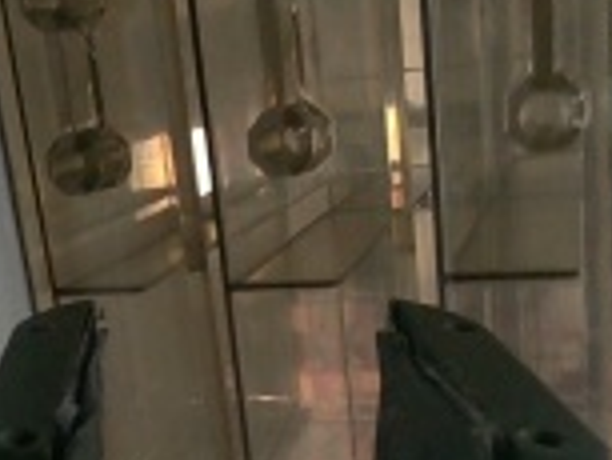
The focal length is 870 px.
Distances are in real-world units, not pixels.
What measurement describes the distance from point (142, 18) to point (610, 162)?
69mm

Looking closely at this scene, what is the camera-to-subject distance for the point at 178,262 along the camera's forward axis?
0.14 meters

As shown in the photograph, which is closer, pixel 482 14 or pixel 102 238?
pixel 482 14

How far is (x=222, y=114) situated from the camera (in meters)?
0.13

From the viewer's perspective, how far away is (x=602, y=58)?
0.12 meters

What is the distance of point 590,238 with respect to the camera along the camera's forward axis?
4.85 inches

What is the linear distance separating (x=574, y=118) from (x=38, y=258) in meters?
0.09

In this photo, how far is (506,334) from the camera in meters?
0.11

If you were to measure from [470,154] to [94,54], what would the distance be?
59 millimetres

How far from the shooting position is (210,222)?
13.8 cm

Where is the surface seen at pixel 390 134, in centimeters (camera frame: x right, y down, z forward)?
(1.1, -1.3, 12.8)

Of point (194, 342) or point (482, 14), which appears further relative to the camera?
point (194, 342)

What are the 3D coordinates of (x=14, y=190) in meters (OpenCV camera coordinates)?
(-0.051, -0.007, 0.147)

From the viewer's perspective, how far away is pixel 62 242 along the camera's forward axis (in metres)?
0.15

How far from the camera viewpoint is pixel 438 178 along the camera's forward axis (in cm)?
12.7

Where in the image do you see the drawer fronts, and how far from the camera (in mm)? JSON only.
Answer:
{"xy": [322, 146], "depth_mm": 131}
